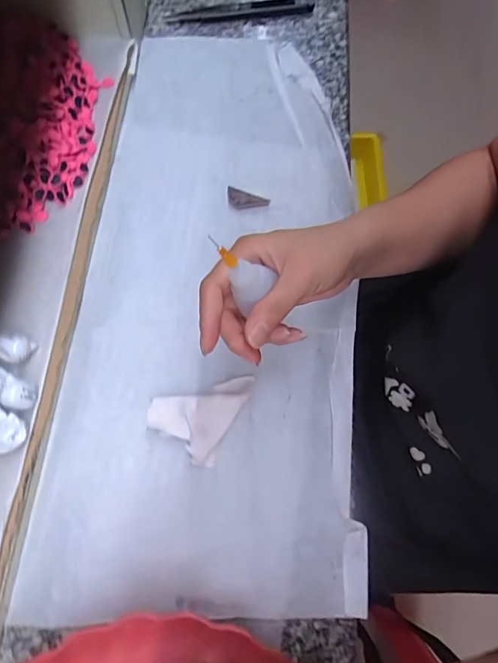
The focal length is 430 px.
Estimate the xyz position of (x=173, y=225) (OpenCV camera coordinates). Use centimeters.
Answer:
(-6.7, -9.3, 38.1)

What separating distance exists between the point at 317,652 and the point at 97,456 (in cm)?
20.8

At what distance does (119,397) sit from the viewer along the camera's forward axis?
333 millimetres

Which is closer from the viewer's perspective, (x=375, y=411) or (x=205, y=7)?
(x=375, y=411)

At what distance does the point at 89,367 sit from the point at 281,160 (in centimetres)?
25.7

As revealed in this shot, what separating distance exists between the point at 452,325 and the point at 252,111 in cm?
27.9

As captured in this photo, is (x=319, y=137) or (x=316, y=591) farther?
(x=319, y=137)

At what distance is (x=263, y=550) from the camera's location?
12.05 inches

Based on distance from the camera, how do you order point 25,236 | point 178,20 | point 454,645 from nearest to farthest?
point 25,236 → point 178,20 → point 454,645

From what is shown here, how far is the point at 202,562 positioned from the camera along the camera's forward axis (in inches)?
11.81

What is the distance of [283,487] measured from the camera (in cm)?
31.9

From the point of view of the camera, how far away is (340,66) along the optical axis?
1.515ft

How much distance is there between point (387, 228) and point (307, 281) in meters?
0.085

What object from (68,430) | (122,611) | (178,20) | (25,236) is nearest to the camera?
(122,611)

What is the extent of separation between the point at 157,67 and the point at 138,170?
0.125 metres

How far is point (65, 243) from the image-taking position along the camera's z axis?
14.08 inches

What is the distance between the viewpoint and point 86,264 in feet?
1.167

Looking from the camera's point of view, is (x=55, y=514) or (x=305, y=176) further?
(x=305, y=176)

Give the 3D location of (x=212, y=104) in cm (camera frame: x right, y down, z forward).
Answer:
(-3.6, -22.4, 42.9)

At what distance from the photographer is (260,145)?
0.416 m

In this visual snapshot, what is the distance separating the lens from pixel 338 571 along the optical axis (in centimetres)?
30.9

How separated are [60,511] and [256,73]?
1.445ft

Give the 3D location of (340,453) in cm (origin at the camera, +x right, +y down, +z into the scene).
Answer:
(7.0, 9.4, 33.1)
